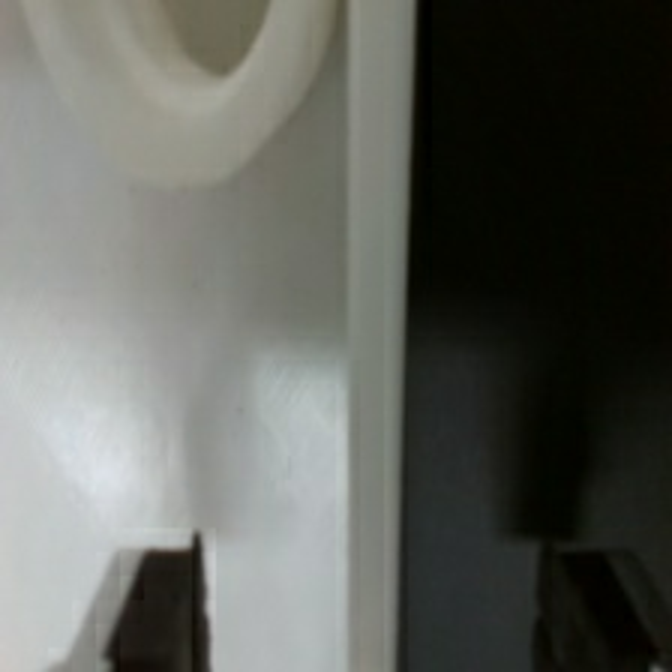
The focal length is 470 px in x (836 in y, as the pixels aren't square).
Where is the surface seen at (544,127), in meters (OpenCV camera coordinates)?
(0.033, -0.018, 0.076)

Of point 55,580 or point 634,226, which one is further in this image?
point 55,580

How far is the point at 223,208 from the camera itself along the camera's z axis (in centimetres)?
8.1

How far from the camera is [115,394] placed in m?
0.090

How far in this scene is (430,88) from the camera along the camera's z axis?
0.077 m

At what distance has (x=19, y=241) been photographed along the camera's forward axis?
8.6 cm

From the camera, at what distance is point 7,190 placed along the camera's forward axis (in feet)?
0.275

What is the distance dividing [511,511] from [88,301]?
8.2 cm

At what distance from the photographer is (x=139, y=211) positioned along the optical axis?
0.083 m

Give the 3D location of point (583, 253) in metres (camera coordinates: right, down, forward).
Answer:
(0.041, -0.007, 0.080)

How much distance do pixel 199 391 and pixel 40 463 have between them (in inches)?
1.38

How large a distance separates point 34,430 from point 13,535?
1.7 cm

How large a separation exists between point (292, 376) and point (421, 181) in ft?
0.099

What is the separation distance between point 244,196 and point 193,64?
14mm

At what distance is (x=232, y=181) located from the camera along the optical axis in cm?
8.0

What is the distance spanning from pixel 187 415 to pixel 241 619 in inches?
1.08

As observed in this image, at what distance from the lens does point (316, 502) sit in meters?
0.091

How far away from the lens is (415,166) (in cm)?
7.9

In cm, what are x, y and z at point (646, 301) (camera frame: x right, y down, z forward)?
(5.2, -0.3, 8.0)

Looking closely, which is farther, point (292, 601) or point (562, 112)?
point (292, 601)
